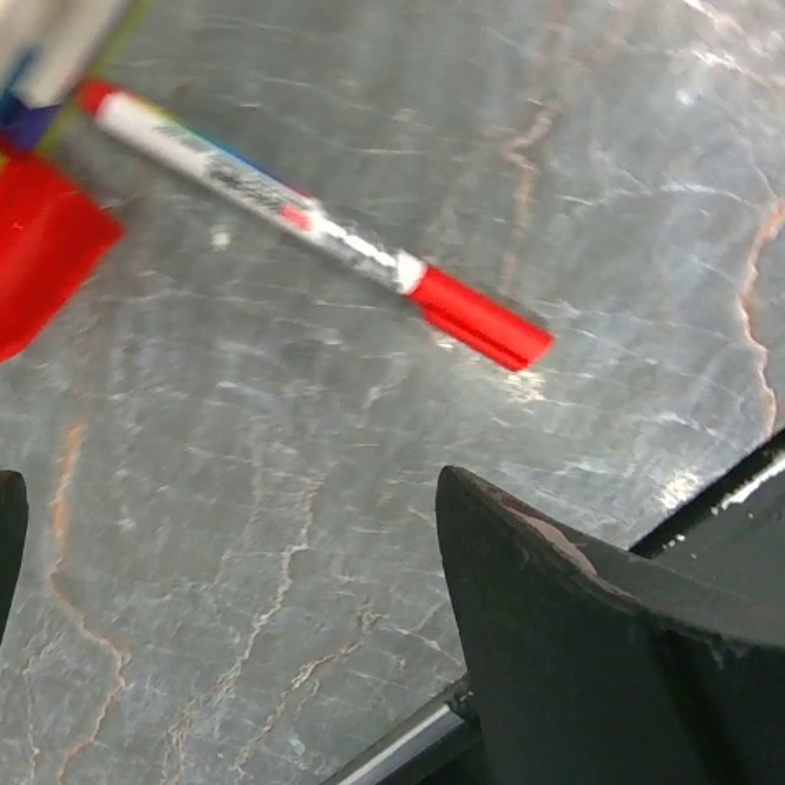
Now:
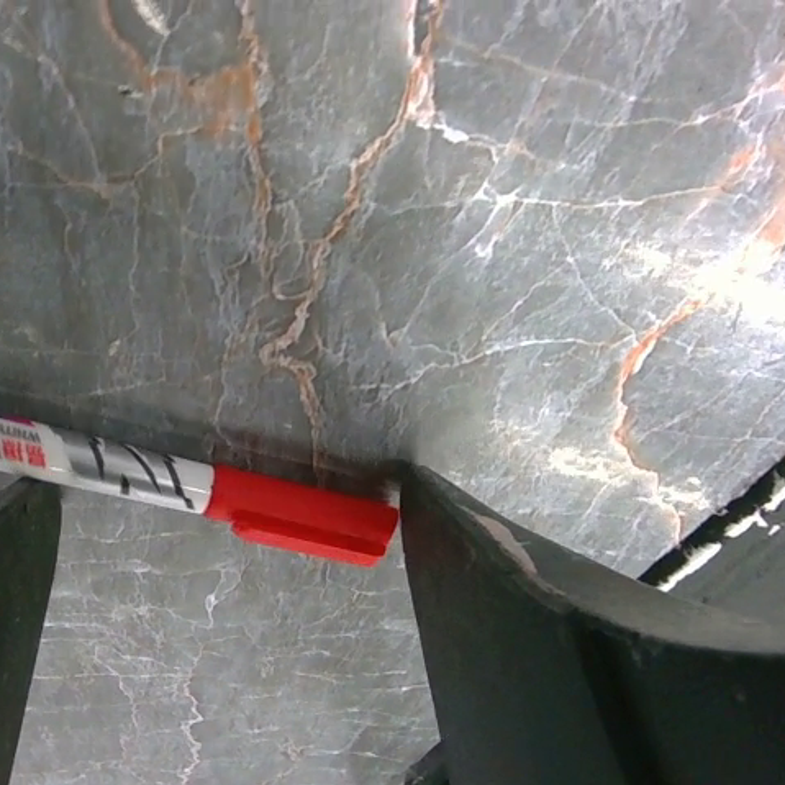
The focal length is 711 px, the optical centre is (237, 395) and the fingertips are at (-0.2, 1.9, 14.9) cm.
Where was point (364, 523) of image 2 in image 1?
[521, 342]
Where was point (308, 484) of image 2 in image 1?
[493, 291]
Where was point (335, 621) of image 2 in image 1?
[463, 450]
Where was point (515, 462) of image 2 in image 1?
[658, 306]
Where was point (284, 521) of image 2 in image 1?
[461, 323]
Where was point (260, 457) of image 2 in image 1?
[468, 247]
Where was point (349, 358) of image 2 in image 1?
[563, 168]
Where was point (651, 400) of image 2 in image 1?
[777, 270]
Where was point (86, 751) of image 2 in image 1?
[186, 562]
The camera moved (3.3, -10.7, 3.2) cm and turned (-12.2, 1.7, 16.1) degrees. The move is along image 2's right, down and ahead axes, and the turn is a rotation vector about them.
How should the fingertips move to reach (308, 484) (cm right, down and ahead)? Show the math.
Same point in image 1: (493, 291)
Lens distortion: small
Corrected for the turn = (493, 291) rotated by (12.2, -1.7, -16.1) degrees = (423, 63)
Shift in y = 63 - 484 = -421 px
Pixels from centre = 63 - 395 = -332 px
Depth = (focal length · move down - pixels from centre · move ahead) / shift = (711 · (-10.7) - (-332) · 3.2) / (-421) = (-7607.7 - (-1062.4)) / (-421) = -6545.3 / (-421) = 15.5 cm
Right of the camera = (x - centre x) · depth / focal length = (308 - 237) · 15.5 / 711 = 1.5 cm
Down from the camera = (y - centre y) · depth / focal length = (484 - 395) · 15.5 / 711 = 1.9 cm
Offset = (right, down, depth) - fingertips = (1.5, 1.9, 15.5) - (-0.2, 1.9, 14.9) = (1.7, 0.0, 0.6) cm
Between the fingers? yes
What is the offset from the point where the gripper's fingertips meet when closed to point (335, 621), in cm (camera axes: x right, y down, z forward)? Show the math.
Same point in image 1: (463, 450)
Lens distortion: small
Corrected for the turn = (463, 450) rotated by (12.2, -1.7, -16.1) degrees = (429, 237)
Shift in y = 237 - 621 = -384 px
Pixels from centre = 237 - 395 = -158 px
Depth = (focal length · move down - pixels from centre · move ahead) / shift = (711 · (-10.7) - (-158) · 3.2) / (-384) = (-7607.7 - (-505.6)) / (-384) = -7102.1 / (-384) = 18.5 cm
Right of the camera = (x - centre x) · depth / focal length = (335 - 237) · 18.5 / 711 = 2.5 cm
Down from the camera = (y - centre y) · depth / focal length = (621 - 395) · 18.5 / 711 = 5.9 cm
Offset = (right, down, depth) - fingertips = (2.5, 5.9, 18.5) - (-0.2, 1.9, 14.9) = (2.7, 4.0, 3.6) cm
Between the fingers? no
